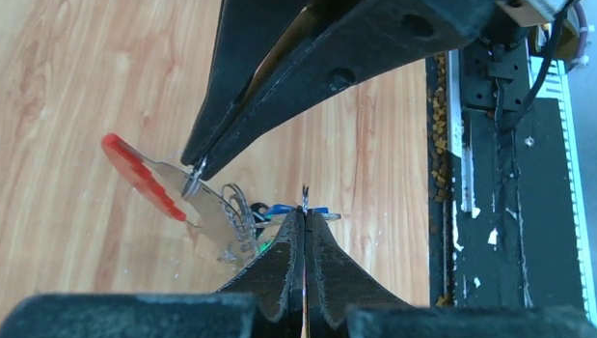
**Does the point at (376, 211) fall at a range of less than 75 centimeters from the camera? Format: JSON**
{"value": true}

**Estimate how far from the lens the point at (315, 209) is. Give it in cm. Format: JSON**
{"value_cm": 34.5}

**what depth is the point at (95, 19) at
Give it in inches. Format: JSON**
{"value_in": 16.0}

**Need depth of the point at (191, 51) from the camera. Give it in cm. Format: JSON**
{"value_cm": 40.5}

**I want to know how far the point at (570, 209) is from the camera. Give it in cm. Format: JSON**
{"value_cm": 38.1}

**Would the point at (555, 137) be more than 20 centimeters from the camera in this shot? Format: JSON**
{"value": true}

